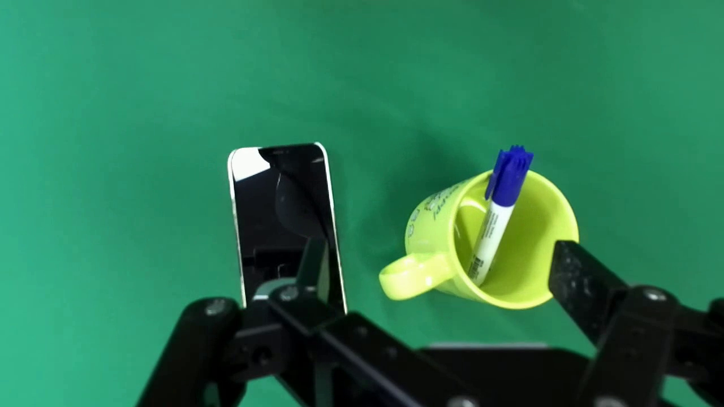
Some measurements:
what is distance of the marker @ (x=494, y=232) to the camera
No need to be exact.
Approximately 11 inches.
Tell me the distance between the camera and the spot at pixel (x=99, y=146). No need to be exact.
The spot at pixel (x=99, y=146) sits about 12 inches away.
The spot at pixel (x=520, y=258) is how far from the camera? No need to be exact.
It's 12 inches away.
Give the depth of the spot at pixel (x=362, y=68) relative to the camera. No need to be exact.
I'd estimate 14 inches.
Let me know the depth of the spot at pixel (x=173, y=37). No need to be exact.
Around 13 inches.
